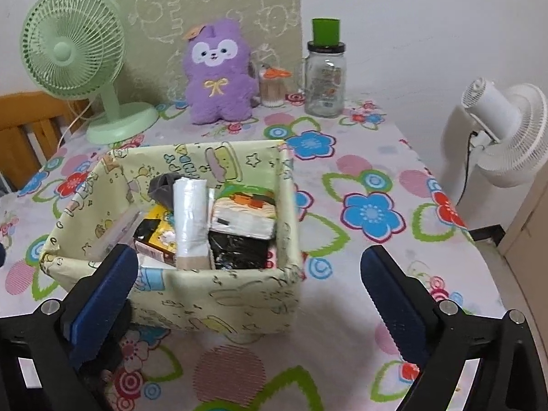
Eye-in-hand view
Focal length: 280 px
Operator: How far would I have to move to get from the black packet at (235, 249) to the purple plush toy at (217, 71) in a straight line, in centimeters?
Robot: My estimate is 37.5 cm.
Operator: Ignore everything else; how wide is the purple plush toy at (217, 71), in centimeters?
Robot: Just about 12.2 cm.
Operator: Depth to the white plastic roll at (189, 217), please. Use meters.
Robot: Maybe 0.215 m.
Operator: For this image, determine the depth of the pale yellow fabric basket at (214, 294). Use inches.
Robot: Looks like 6.3 in.
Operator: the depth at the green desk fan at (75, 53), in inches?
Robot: It's about 14.6 in away.
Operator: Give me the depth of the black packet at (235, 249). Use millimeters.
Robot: Estimated at 225 mm.
